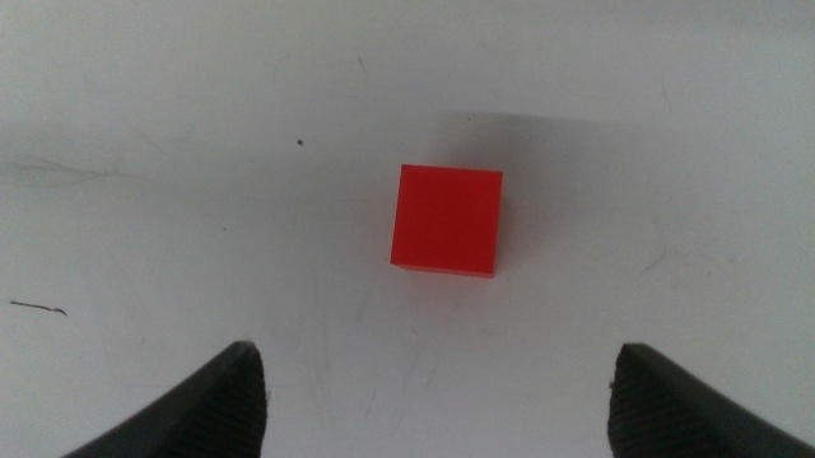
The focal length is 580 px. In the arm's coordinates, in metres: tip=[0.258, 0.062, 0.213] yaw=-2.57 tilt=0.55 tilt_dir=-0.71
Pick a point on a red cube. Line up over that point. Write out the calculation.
Red cube: at (448, 205)
Spot straight below the gripper: (483, 350)
Error right in the picture ≈ -0.013 m
Error up in the picture ≈ 0.070 m
Picture right, in the arm's axes = (cos(yaw), sin(yaw)) = (cos(-2.57), sin(-2.57)) = (-0.841, -0.541)
Picture up, in the arm's axes = (-sin(yaw), cos(yaw)) = (0.541, -0.841)
Move = error right · picture right + error up · picture up = -0.013 · (-0.841, -0.541) + 0.070 · (0.541, -0.841) = (0.049, -0.052) m
Goal = tip + move = (0.258, 0.062) + (0.049, -0.052) = (0.307, 0.010) m
Distance to move = √(0.049² + (-0.052)²) = 0.071 m
Already lined up (within 0.02 m)? 0.071 ≥ 0.02, so no
